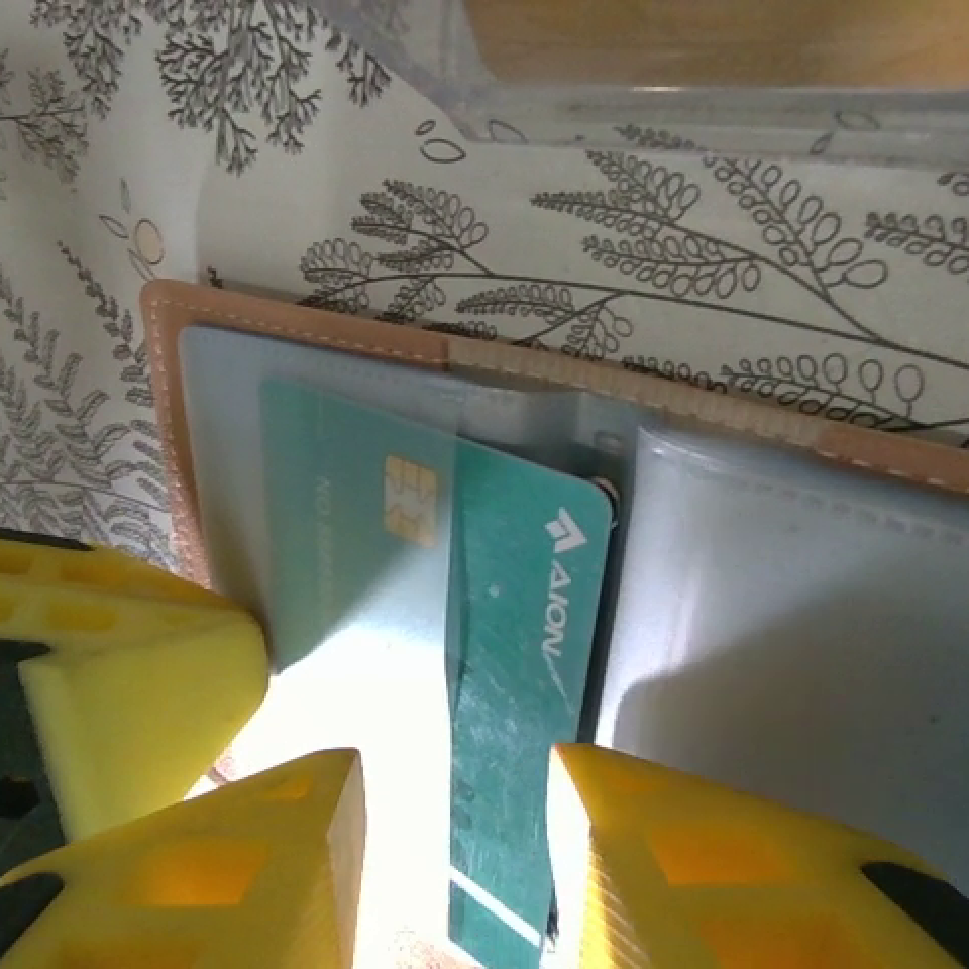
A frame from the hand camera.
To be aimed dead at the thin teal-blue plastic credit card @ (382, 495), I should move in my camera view up.
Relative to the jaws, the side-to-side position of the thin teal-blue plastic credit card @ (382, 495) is 10 millimeters to the left.
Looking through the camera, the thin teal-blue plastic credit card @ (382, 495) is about 106 millimeters away.
